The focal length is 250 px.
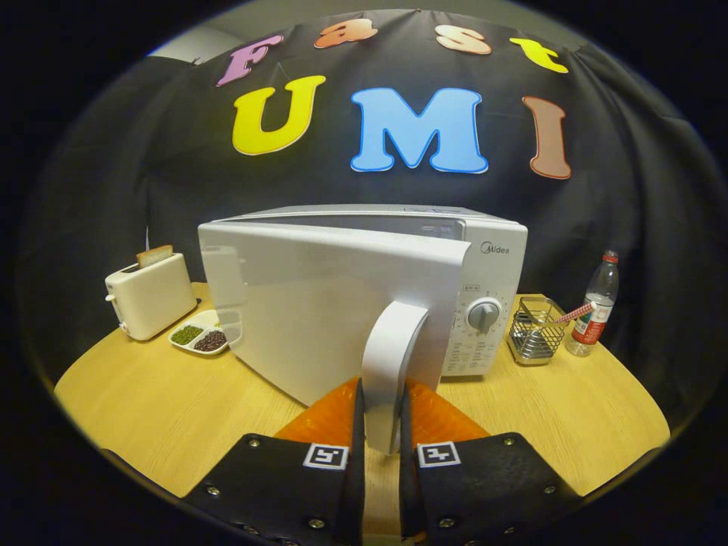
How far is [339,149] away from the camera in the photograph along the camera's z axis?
57.5 centimetres

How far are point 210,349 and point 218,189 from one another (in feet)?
1.840

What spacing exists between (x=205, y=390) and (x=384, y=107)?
0.790 m

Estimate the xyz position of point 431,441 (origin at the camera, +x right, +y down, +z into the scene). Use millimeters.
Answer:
(25, 75, 72)

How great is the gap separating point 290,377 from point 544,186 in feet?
2.339

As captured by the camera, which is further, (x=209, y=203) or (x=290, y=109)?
(x=209, y=203)

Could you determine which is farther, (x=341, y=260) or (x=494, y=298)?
(x=494, y=298)

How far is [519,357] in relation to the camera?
0.320m

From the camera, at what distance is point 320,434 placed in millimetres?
79

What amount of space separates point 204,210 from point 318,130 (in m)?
0.453

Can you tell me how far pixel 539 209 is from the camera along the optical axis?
1.655 feet

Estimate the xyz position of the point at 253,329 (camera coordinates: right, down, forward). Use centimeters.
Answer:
(-12.0, 6.8, 24.3)

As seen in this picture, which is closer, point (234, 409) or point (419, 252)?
point (419, 252)

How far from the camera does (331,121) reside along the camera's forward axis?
55.0 cm

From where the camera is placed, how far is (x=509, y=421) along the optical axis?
216 mm

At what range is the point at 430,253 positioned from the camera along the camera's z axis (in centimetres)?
11.3

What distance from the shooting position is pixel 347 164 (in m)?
0.586

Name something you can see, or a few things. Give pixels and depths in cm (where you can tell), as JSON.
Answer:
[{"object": "control dial", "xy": [484, 315], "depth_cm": 24.9}, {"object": "wooden table", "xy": [148, 409]}, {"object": "wire basket", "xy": [535, 331]}, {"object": "white microwave", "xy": [489, 258], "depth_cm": 23.0}, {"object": "cream toaster", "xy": [150, 294]}, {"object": "plastic water bottle", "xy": [592, 327]}]
